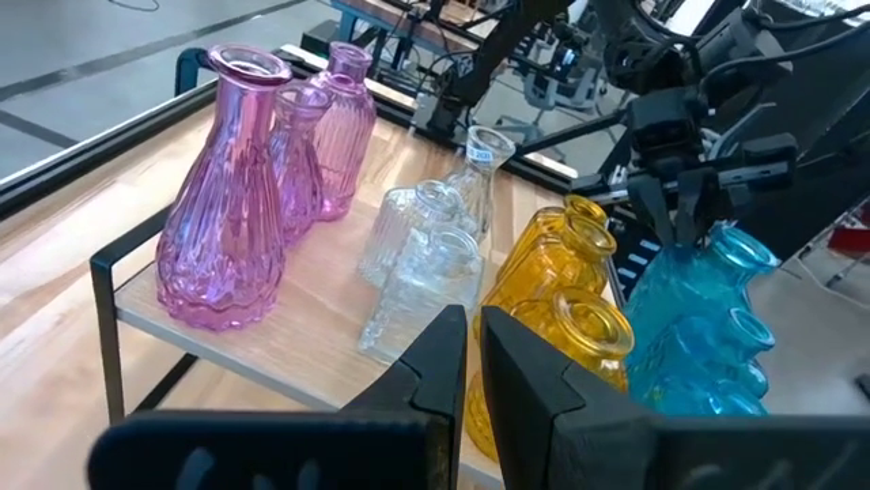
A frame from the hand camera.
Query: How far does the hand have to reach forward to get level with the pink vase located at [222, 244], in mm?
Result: Approximately 116 mm.
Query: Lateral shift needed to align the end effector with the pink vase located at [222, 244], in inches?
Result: 4.8 in left.
